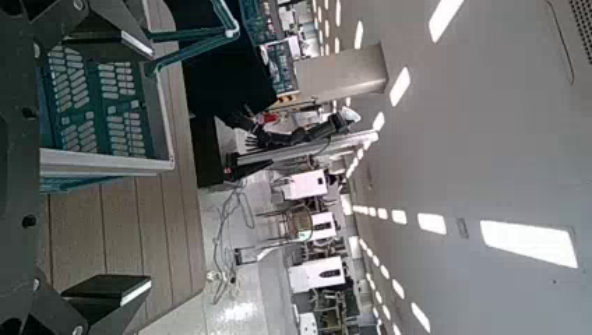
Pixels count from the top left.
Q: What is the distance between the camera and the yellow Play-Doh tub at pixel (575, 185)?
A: This photo doesn't show any yellow Play-Doh tub.
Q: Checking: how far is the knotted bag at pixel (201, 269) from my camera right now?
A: This photo doesn't show any knotted bag.
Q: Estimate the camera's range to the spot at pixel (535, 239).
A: Roughly 2.47 m.
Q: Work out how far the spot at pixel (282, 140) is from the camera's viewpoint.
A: Roughly 2.37 m.
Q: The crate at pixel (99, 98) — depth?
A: 0.40 m.
